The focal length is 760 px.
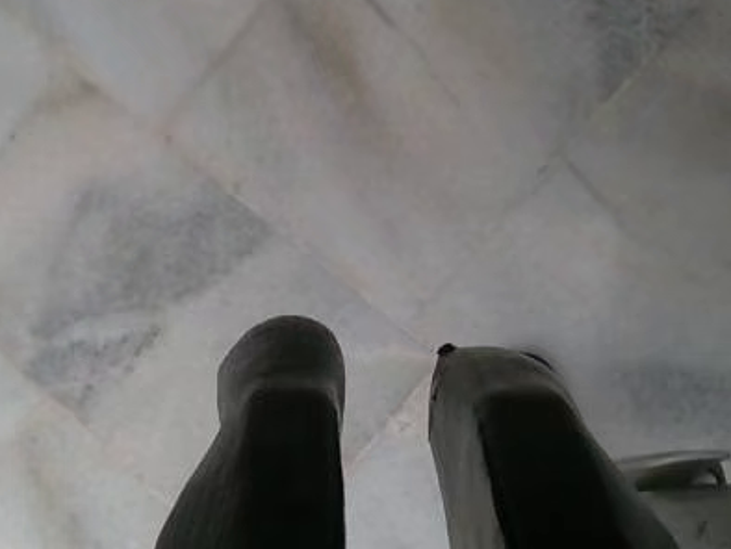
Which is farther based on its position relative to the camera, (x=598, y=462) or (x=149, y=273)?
(x=149, y=273)

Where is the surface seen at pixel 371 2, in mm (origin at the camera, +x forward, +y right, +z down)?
(652, 5, -235)

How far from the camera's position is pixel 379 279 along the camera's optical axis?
0.645 m

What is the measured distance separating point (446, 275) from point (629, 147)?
7.18 inches

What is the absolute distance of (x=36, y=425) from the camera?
2.213ft

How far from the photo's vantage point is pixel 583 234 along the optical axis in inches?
24.82

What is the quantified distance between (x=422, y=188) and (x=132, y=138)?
0.871 ft

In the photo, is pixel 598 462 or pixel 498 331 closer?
pixel 598 462

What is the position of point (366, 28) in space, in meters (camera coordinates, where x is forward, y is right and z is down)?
(0.652, 0.000, -0.213)

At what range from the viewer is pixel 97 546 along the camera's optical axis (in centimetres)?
66.7

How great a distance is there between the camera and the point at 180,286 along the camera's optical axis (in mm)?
662

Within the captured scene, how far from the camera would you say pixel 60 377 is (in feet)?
2.206

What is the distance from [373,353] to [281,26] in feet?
0.978

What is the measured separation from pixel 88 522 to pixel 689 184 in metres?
0.600

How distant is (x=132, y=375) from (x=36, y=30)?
0.335m

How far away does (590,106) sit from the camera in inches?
24.87

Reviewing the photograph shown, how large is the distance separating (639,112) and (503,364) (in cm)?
59.8

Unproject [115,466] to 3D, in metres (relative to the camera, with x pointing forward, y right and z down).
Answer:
(0.666, -0.228, 0.175)

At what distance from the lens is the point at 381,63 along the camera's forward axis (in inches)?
25.58

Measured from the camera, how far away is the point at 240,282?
0.657 metres

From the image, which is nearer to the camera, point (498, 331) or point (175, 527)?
point (175, 527)
